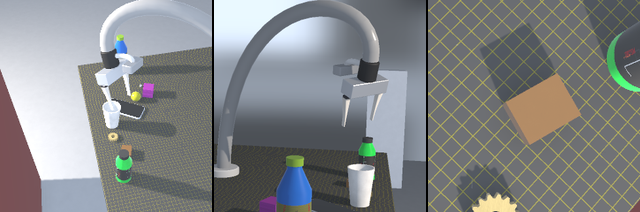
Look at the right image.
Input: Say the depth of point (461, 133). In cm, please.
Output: 30.2cm from the camera.
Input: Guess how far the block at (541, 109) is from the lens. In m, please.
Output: Approximately 0.293m.
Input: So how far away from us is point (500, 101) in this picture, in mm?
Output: It's about 309mm away.
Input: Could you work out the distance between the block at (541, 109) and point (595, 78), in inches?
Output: Somewhere around 2.3in.
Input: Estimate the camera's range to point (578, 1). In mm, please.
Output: 327mm, roughly.
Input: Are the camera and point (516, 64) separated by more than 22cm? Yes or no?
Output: Yes
